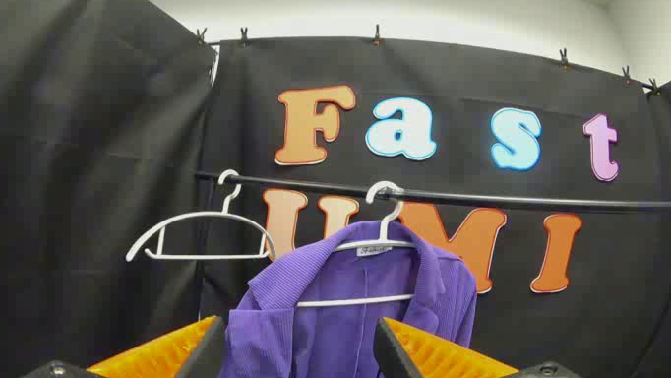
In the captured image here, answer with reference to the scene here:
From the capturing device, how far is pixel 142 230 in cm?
82.7

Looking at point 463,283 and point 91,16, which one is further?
point 91,16

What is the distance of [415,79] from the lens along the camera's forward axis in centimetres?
102.1

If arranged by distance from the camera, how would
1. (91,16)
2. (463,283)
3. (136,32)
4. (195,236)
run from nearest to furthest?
(463,283) → (91,16) → (136,32) → (195,236)

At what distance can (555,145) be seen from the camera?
0.864 m

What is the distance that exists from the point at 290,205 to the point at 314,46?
0.714m

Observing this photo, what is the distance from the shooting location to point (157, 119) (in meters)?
0.910

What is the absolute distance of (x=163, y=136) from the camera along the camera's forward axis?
3.081 ft

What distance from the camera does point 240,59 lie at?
118.5 centimetres

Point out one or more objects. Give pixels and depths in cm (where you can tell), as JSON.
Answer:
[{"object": "empty white hanger", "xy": [200, 231]}, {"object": "black rail", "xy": [543, 202], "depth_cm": 36.2}, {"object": "purple shirt", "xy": [323, 363], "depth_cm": 42.5}]

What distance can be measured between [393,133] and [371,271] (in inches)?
25.85

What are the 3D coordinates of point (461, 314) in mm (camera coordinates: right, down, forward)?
(211, 234, 450)

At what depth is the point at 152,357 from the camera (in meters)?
0.093

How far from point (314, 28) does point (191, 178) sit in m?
0.894

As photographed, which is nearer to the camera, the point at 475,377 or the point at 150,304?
the point at 475,377

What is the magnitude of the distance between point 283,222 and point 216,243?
283 millimetres

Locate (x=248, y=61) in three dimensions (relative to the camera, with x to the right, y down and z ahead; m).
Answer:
(-0.355, -0.602, 1.173)

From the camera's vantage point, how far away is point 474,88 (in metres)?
0.968
